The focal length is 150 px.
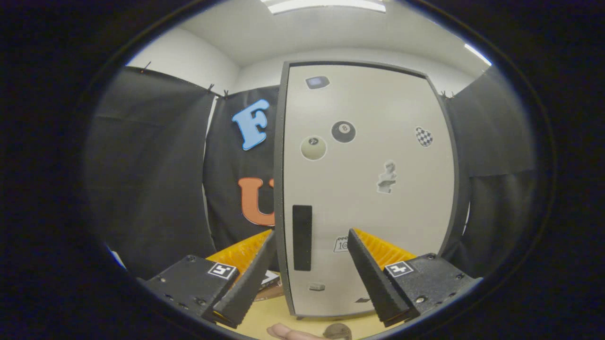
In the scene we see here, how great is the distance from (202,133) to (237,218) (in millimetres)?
757

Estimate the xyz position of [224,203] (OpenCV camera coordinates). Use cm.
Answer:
(-57.4, 21.6, 95.6)

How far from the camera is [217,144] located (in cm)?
98.2

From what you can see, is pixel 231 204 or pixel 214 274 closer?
pixel 214 274

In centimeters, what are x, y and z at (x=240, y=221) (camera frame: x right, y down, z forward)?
(-45.1, 35.5, 94.4)

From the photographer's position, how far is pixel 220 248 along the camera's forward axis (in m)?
0.956

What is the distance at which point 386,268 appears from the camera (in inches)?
2.65

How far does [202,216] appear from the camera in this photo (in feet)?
2.935

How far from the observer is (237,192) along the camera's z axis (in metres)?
0.965

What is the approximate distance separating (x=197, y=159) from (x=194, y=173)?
0.387 feet

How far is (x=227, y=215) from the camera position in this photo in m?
0.951

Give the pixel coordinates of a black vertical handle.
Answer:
(302, 237)

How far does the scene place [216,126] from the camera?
99.6 centimetres

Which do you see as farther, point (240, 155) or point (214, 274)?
point (240, 155)

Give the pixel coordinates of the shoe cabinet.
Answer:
(368, 189)

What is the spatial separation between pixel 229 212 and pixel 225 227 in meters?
0.144

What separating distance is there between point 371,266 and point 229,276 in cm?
8.8

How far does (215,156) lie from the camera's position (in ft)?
3.191
